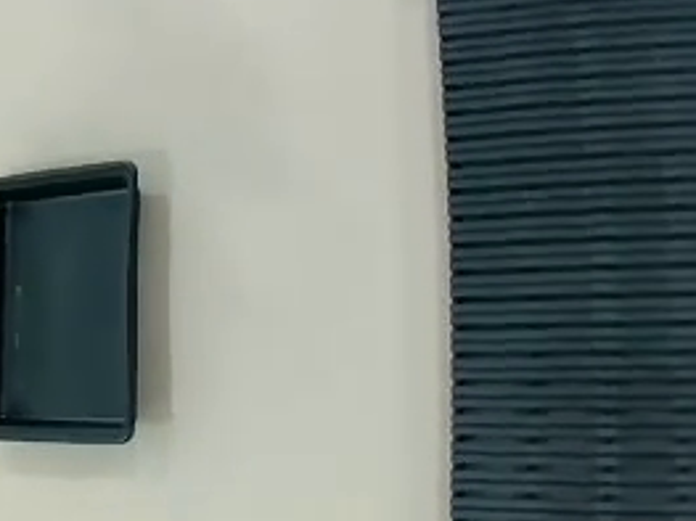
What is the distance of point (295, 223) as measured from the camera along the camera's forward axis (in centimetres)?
60.6

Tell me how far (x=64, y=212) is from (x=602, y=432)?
1.305 ft

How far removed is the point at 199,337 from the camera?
2.021 feet

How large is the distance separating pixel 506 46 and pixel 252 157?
0.182 meters

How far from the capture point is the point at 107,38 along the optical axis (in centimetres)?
66.7

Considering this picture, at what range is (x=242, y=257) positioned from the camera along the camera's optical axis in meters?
0.613

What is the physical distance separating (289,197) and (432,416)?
16.7 cm

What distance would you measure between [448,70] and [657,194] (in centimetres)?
14.4

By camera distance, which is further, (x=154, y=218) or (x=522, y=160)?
(x=154, y=218)

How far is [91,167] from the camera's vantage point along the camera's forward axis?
62.6 cm

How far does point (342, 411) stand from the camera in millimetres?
581

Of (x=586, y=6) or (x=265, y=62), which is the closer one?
(x=586, y=6)

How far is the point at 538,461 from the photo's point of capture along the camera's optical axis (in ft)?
1.704

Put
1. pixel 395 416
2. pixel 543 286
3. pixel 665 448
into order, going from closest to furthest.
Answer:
pixel 665 448, pixel 543 286, pixel 395 416

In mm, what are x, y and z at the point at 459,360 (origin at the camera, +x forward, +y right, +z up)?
(542, 65, -57)

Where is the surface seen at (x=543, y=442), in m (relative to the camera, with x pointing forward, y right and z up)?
(0.520, 0.112, -0.100)

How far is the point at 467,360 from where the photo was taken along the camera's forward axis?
0.540 m

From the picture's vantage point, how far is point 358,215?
0.593 metres

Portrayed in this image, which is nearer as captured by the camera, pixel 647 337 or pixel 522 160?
pixel 647 337

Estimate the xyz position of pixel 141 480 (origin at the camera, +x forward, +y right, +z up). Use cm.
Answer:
(61.5, -13.8, -14.8)

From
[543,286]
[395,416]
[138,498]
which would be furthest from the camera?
[138,498]

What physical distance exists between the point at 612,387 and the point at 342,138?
228mm

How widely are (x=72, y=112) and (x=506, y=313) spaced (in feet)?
1.143
